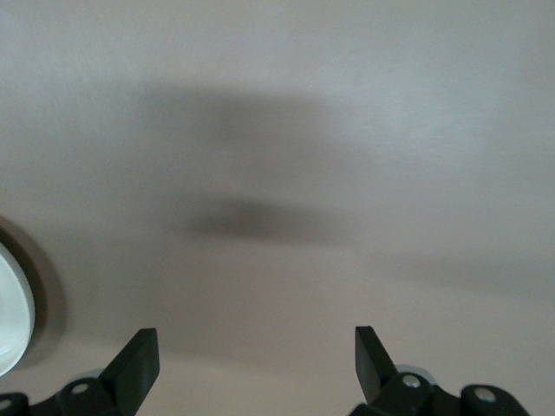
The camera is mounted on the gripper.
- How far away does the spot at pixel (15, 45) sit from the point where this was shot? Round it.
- Roughly 27 centimetres.
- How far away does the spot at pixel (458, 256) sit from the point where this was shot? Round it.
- Roughly 28 centimetres.
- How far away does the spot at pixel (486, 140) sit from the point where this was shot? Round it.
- Roughly 25 centimetres.
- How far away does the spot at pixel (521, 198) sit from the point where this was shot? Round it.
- Roughly 26 centimetres.
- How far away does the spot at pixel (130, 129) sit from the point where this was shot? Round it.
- Roughly 28 centimetres.
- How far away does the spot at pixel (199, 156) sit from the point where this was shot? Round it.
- Roughly 28 centimetres.
